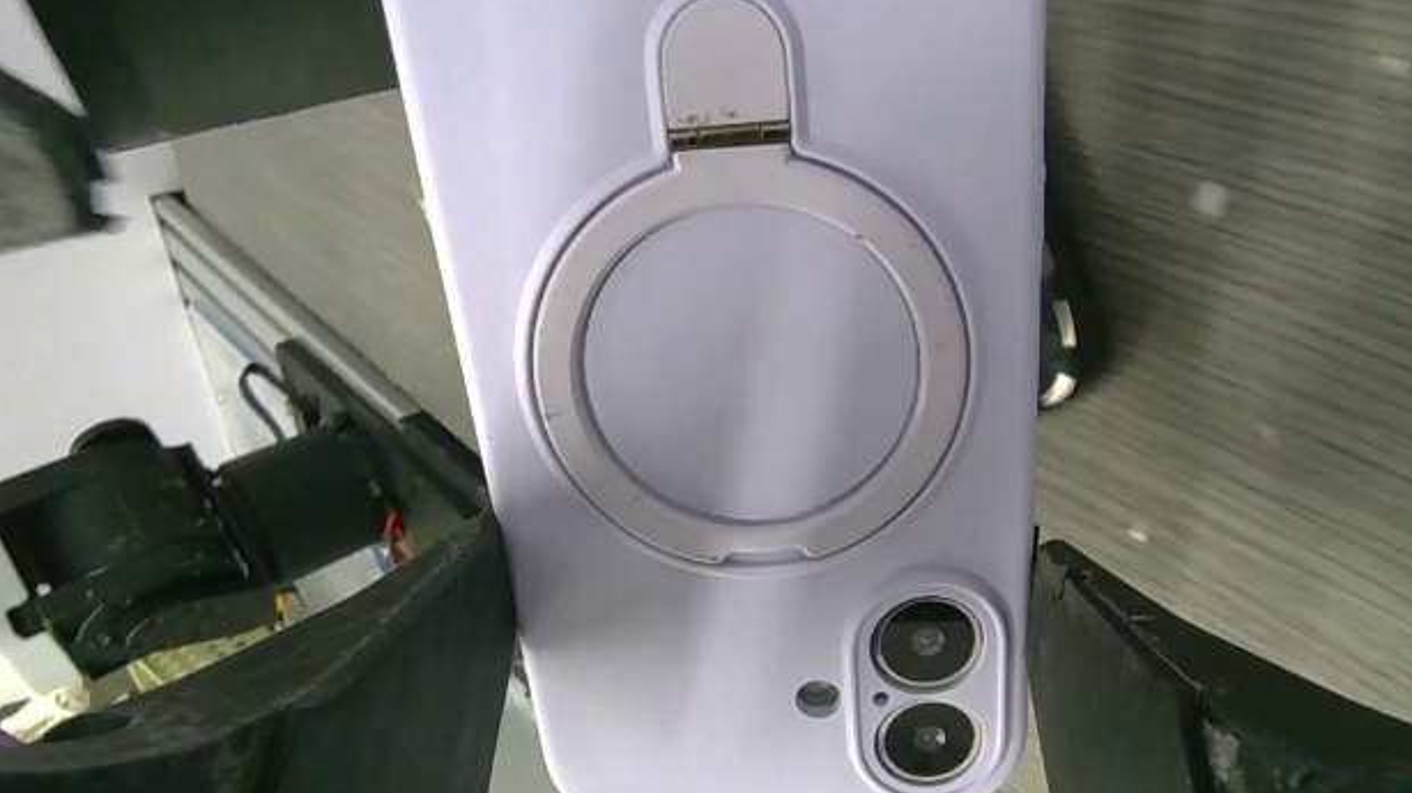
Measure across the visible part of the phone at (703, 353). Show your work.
True size ≈ 7.1 cm
Endpoints: (461, 353), (1038, 353)
Size in the image = 1038 - 461 = 577 px
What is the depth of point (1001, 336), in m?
0.119
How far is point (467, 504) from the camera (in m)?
0.417
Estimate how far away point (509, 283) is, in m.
0.119
